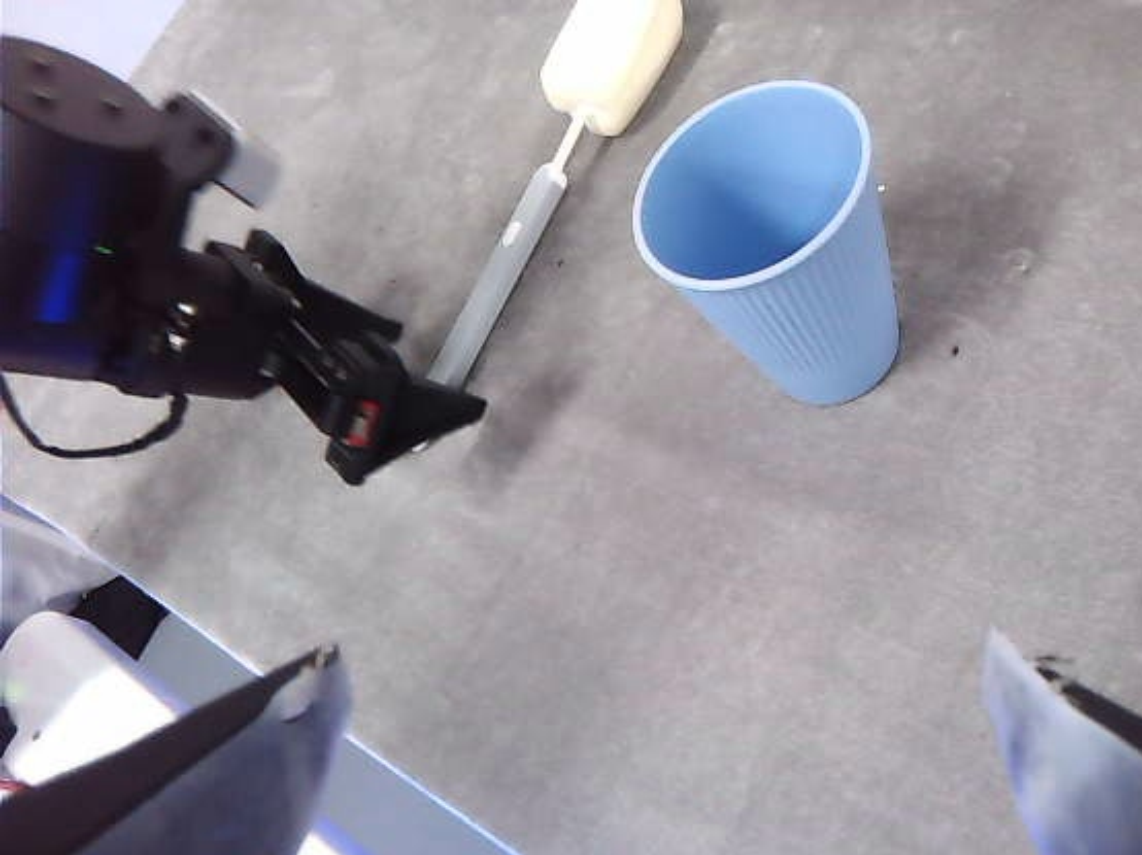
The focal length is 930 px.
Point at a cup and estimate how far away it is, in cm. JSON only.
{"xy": [771, 237], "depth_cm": 37.5}
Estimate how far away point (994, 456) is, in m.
0.348
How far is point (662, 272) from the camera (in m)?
0.302
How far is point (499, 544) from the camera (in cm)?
42.9
